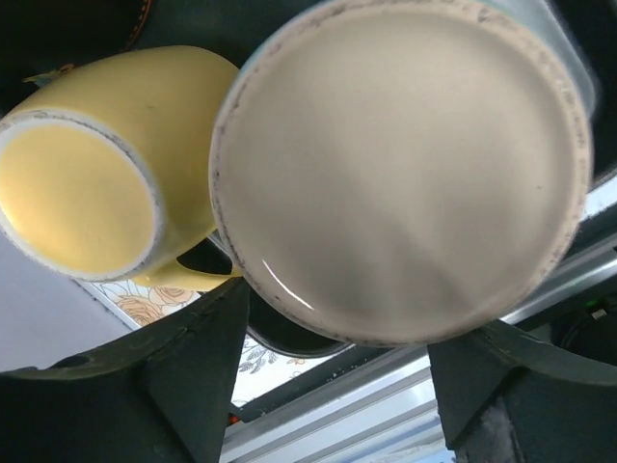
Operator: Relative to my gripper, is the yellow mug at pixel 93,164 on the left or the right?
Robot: left
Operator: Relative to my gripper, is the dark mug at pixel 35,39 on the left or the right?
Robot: left
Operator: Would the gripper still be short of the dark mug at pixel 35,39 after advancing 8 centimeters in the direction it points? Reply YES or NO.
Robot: NO
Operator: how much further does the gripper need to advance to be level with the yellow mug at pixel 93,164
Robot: about 1 centimeter
